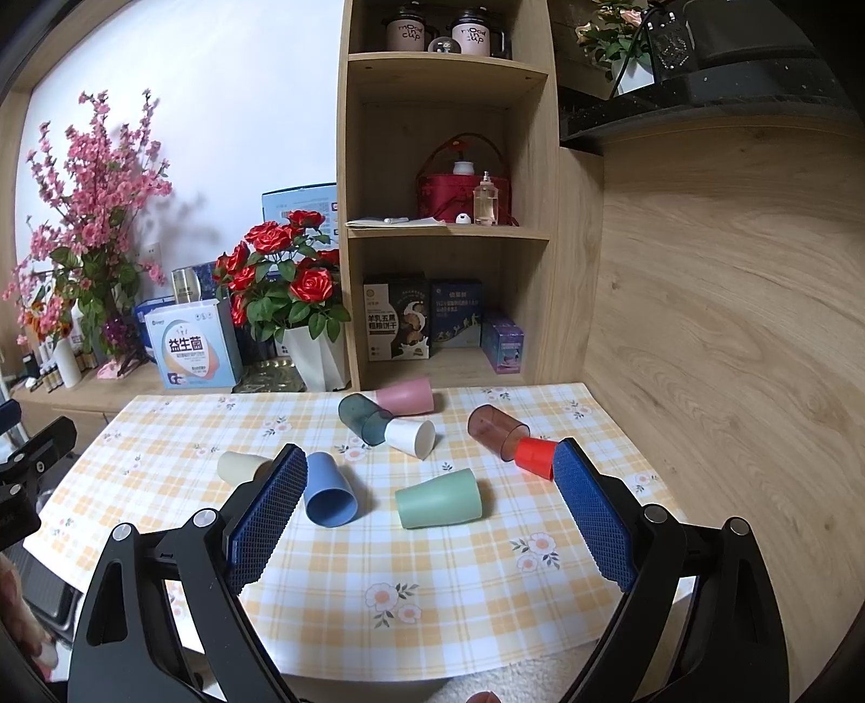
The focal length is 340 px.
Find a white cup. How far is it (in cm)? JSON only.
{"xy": [412, 437], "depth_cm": 51.4}
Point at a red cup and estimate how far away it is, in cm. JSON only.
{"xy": [534, 457], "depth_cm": 48.0}
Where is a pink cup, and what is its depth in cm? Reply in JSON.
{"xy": [407, 396], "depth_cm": 63.1}
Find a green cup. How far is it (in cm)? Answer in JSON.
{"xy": [439, 504], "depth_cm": 38.9}
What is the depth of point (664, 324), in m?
0.46
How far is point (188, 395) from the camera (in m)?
0.70
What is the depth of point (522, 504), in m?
0.44
